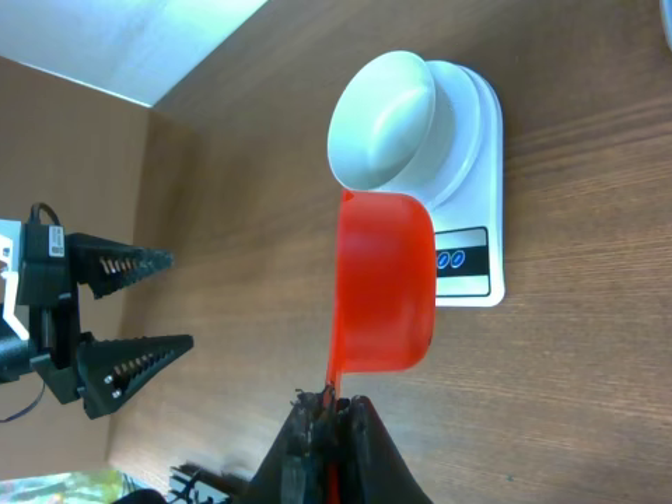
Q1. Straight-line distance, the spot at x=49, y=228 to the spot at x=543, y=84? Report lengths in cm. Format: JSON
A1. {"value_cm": 38.6}

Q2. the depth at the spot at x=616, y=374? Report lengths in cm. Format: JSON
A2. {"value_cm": 29.4}

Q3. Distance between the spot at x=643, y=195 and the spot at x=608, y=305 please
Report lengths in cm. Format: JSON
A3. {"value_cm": 7.8}

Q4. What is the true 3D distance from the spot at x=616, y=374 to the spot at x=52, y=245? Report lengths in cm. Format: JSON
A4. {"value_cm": 38.0}

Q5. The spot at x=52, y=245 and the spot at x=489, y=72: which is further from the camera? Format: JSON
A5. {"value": "spot at x=489, y=72"}

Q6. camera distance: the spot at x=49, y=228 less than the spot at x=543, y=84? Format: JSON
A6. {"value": true}

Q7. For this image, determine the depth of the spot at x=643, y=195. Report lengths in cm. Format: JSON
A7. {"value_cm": 29.9}

